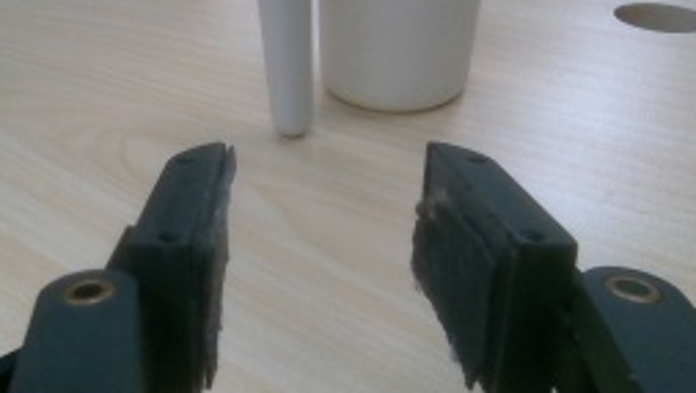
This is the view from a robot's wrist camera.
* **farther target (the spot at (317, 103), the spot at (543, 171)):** spot at (317, 103)
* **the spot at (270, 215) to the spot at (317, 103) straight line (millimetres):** 85
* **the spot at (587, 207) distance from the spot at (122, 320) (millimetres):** 194
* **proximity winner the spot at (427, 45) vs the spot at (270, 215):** spot at (270, 215)
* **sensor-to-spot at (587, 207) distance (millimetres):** 222
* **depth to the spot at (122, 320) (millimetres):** 60
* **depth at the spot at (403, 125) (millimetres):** 267
